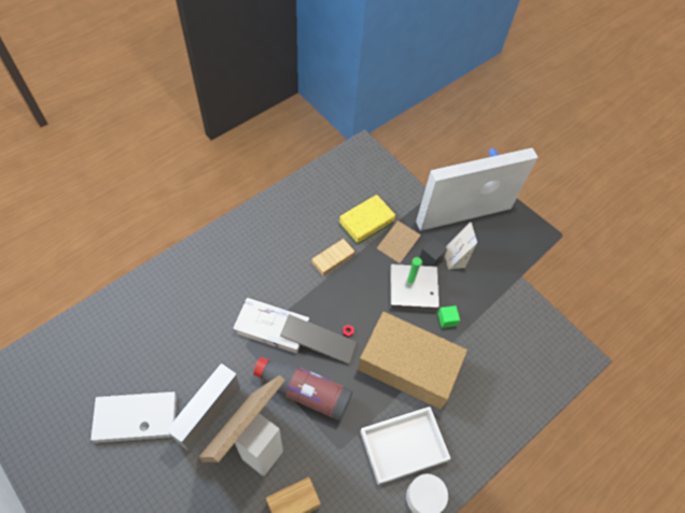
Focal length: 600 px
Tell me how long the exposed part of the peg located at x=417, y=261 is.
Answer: approx. 6.4 cm
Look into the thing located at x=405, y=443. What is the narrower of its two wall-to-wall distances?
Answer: approx. 7.4 cm
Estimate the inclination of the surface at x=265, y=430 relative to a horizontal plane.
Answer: approx. 0 degrees
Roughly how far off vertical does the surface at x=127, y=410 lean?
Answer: approx. 90 degrees
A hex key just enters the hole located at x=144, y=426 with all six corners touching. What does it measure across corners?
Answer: approx. 1.5 cm
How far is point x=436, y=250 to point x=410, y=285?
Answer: approx. 8.0 cm
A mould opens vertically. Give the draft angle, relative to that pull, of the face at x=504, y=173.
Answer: approx. 0 degrees
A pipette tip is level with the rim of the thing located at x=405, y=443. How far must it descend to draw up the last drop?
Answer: approx. 1.8 cm
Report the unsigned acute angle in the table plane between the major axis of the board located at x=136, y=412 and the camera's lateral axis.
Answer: approx. 5 degrees
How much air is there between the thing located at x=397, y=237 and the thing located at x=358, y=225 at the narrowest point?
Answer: approx. 0.7 cm
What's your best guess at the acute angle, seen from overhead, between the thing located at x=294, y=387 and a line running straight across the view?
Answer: approx. 23 degrees
